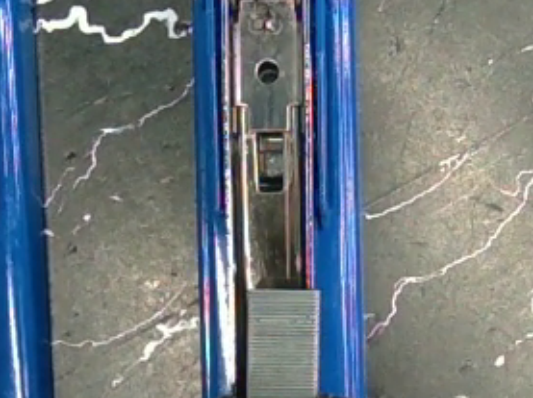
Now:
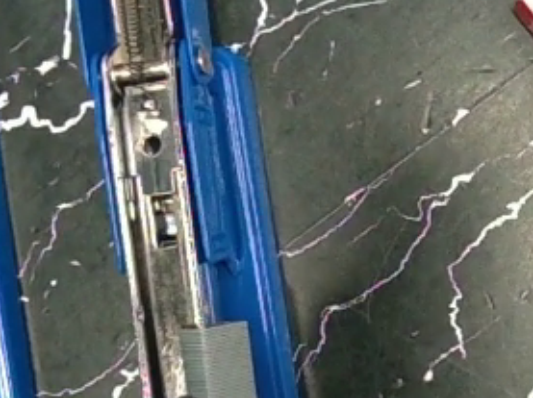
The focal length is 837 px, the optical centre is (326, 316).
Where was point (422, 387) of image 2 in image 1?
[491, 372]
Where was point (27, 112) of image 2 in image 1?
[76, 13]
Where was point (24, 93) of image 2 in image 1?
out of view
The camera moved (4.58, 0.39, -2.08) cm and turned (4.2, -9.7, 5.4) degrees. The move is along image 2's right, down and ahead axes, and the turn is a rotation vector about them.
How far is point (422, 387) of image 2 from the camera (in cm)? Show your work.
In image 1: (491, 372)
Lens distortion: small
Without the rotation = (491, 372) rotated by (-4.2, 9.7, -5.4) degrees = (654, 415)
Parallax in x = 654 - 422 = 232 px
Pixels from centre = 654 - 326 = 328 px
Depth = (focal length * move right - pixels from centre * move ahead) / parallax = (837 * 4.58 - 328 * (-2.08)) / 232 = (3833.46 - (-682.24)) / 232 = 4515.7 / 232 = 19.5 cm
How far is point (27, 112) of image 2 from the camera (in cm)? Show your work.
In image 1: (76, 13)
Lens distortion: small
Without the rotation = (76, 13) rotated by (-4.2, 9.7, -5.4) degrees = (205, 107)
Parallax in x = 205 - 27 = 178 px
Pixels from centre = 205 - 326 = -121 px
Depth = (focal length * move right - pixels from centre * move ahead) / parallax = (837 * 4.58 - (-121) * (-2.08)) / 178 = (3833.46 - 251.68) / 178 = 3581.78 / 178 = 20.1 cm
